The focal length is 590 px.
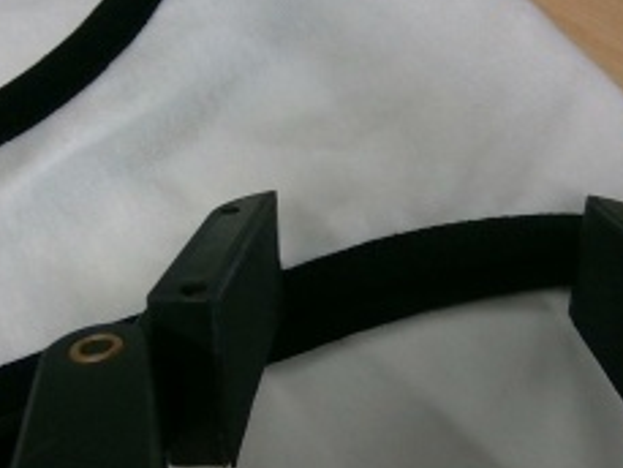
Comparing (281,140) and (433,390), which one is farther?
(281,140)

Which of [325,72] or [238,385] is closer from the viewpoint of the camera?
[238,385]

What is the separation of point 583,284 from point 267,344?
0.167ft

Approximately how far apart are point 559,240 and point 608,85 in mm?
41

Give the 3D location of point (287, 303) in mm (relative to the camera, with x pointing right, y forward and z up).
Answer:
(-4, 108, -12)

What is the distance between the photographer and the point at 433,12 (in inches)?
5.03

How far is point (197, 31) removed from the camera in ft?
0.442

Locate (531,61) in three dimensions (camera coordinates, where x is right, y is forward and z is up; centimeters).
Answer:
(4.7, 12.1, 3.7)

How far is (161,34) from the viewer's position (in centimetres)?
13.4

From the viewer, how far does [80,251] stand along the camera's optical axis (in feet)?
0.377

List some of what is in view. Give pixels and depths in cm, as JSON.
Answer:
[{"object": "black strap", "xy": [406, 268], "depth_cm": 11.0}]

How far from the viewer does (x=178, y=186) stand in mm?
120

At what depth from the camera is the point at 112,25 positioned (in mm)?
133

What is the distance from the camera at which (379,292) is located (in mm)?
109

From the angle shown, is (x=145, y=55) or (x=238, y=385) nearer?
(x=238, y=385)

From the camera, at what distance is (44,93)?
0.419 feet

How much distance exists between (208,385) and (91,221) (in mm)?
61

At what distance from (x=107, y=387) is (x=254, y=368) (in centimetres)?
2.4
